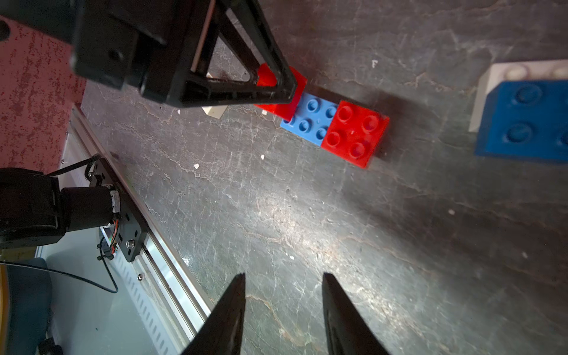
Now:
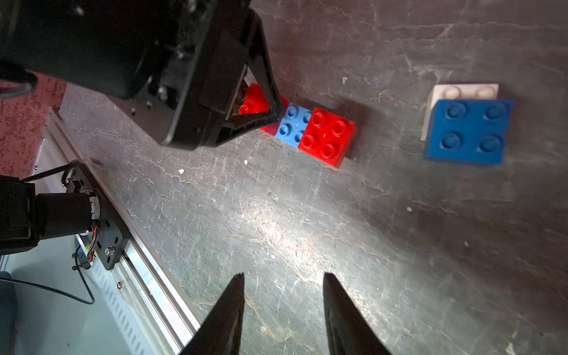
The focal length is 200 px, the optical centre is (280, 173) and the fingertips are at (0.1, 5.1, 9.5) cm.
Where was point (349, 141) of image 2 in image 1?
[381, 138]
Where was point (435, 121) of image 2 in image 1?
[495, 108]
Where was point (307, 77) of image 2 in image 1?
[330, 62]
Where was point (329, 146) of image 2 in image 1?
[358, 145]
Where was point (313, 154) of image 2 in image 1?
[339, 154]
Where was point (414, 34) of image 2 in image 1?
[463, 3]
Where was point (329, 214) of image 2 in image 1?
[355, 215]
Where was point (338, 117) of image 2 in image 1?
[369, 112]
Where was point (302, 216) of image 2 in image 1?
[323, 215]
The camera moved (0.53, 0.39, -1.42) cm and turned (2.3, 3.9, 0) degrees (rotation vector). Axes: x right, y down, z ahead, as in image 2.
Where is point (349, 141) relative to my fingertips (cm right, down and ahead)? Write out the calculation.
Same point in image 1: (381, 138)
Lens distortion: small
Without the rotation = (381, 138) rotated by (-2.3, -3.9, 0) degrees = (364, 147)
Shift in x = 364 - 349 = 15 px
Pixels from centre = 364 - 280 = 84 px
Depth = (focal length · move right - pixels from centre · move ahead) / shift = (200 · 0.53 - 84 · (-1.42)) / 15 = (106 - (-119.28)) / 15 = 225.28 / 15 = 15.0 cm
Right of the camera ≈ 5.2 cm
Down from the camera ≈ -2.2 cm
Offset = (right, down, depth) - fingertips = (5.2, -2.2, 15.0) - (0.1, 5.1, 9.5) = (5.1, -7.3, 5.5) cm
Is that point where the fingertips would close? no
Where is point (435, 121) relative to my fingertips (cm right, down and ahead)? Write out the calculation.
Same point in image 1: (495, 108)
Lens distortion: small
Without the rotation = (495, 108) rotated by (-2.3, -3.9, 0) degrees = (465, 121)
Shift in x = 465 - 435 = 30 px
Pixels from centre = 465 - 280 = 185 px
Depth = (focal length · move right - pixels from centre · move ahead) / shift = (200 · 0.53 - 185 · (-1.42)) / 30 = (106 - (-262.7)) / 30 = 368.7 / 30 = 12.3 cm
Right of the camera ≈ 9.6 cm
Down from the camera ≈ -3.0 cm
Offset = (right, down, depth) - fingertips = (9.6, -3.0, 12.3) - (0.1, 5.1, 9.5) = (9.5, -8.1, 2.8) cm
Is that point where the fingertips would close? no
